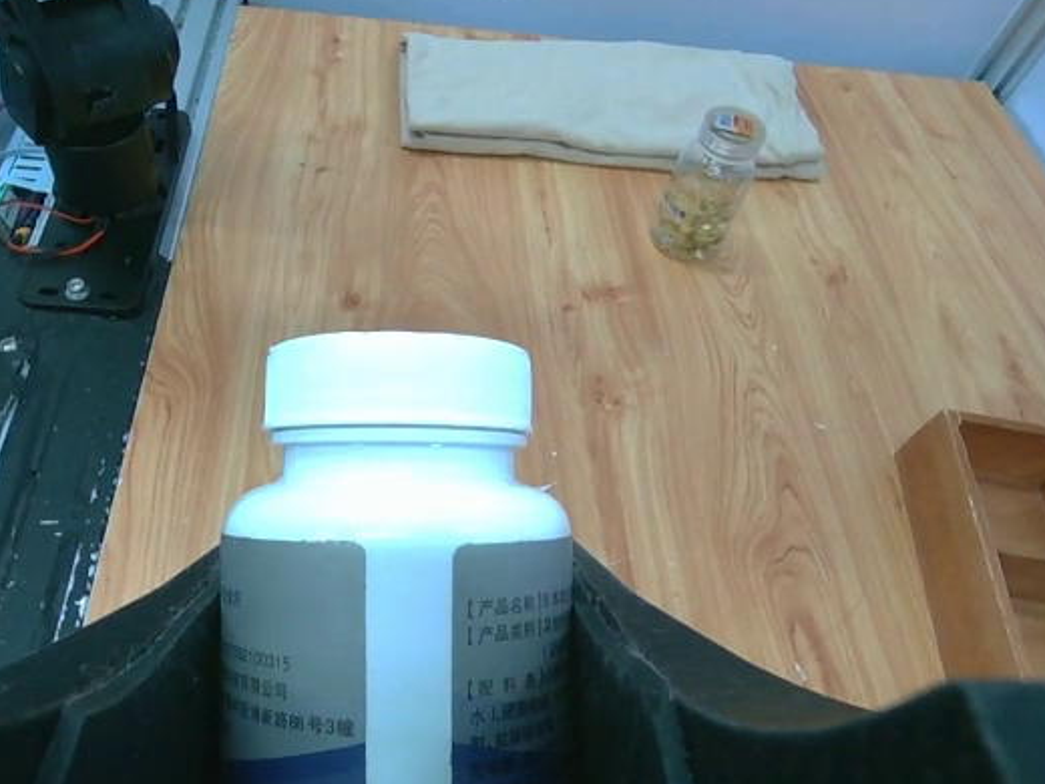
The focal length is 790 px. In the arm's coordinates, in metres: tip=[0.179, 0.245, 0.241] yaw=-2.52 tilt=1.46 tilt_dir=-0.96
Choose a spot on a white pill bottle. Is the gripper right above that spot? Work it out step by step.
White pill bottle: at (396, 573)
Where the gripper would land: (404, 550)
Error right in the image ≈ -0.005 m
Error up in the image ≈ -0.030 m
Image right, in the arm's axes = (cos(yaw), sin(yaw)) = (cos(-2.52), sin(-2.52)) = (-0.813, -0.582)
Image up, in the arm's axes = (-sin(yaw), cos(yaw)) = (0.582, -0.813)
Move = error right · image right + error up · image up = -0.005 · (-0.813, -0.582) + (-0.030) · (0.582, -0.813) = (-0.013, 0.027) m
Goal = tip + move = (0.179, 0.245) + (-0.013, 0.027) = (0.166, 0.272) m
Distance to move = √((-0.013)² + 0.027²) = 0.030 m
Lined up (within 0.02 m)? 0.030 ≥ 0.02, so no
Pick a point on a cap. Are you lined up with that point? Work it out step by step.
Cap: at (344, 376)
Where the gripper would land: (404, 550)
Error right in the image ≈ -0.013 m
Error up in the image ≈ -0.005 m (measured parallel to the ground, though from here the point appears above the landing spot)
Image right, in the arm's axes = (cos(yaw), sin(yaw)) = (cos(-2.52), sin(-2.52)) = (-0.813, -0.582)
Image up, in the arm's axes = (-sin(yaw), cos(yaw)) = (0.582, -0.813)
Move = error right · image right + error up · image up = -0.013 · (-0.813, -0.582) + (-0.005) · (0.582, -0.813) = (0.008, 0.012) m
Goal = tip + move = (0.179, 0.245) + (0.008, 0.012) = (0.187, 0.257) m
Distance to move = √(0.008² + 0.012²) = 0.014 m
Lined up (within 0.02 m)? 0.014 < 0.02, so yes
